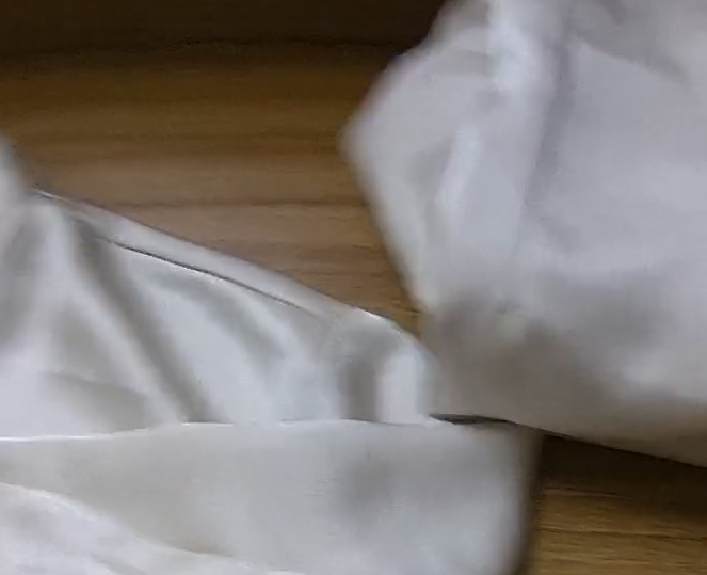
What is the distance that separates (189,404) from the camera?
222mm

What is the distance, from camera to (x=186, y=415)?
218mm

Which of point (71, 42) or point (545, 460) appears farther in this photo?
point (71, 42)

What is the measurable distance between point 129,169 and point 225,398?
115 mm

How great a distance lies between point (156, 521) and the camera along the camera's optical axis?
0.649 feet

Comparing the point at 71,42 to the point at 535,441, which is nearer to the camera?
the point at 535,441

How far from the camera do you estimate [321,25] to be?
322mm

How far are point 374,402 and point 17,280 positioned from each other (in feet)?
0.395

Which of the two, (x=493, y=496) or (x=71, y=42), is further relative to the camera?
(x=71, y=42)

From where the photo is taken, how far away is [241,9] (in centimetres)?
31.9

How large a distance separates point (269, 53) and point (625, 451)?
21.7cm

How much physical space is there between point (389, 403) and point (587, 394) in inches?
2.33

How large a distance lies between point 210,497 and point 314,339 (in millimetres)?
56

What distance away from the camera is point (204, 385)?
226mm

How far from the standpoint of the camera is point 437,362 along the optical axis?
7.64 inches

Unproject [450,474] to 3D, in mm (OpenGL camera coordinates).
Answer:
(25, -47, -198)

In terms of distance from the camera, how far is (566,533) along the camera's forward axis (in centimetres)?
20.2

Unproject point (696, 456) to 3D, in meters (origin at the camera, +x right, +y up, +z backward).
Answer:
(0.087, -0.040, -0.185)

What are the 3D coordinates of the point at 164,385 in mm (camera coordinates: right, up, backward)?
(-55, -27, -224)

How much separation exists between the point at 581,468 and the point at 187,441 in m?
0.110

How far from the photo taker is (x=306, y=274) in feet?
0.836
